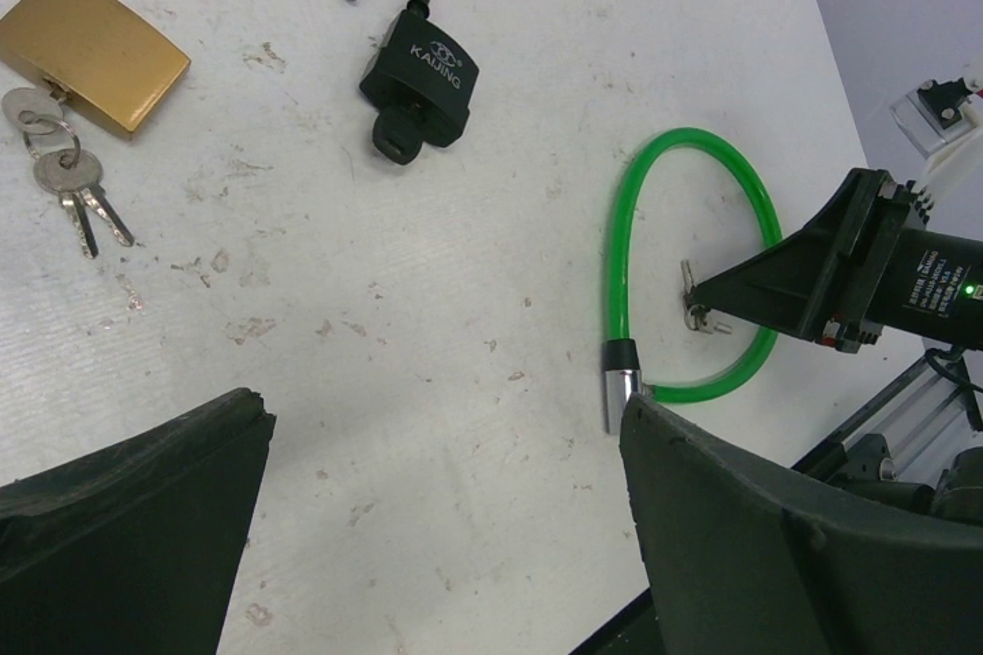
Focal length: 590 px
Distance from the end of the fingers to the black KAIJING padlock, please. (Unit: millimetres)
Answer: Close to 205mm.
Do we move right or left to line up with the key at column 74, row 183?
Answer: Left!
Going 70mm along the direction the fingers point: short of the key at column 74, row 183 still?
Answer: yes
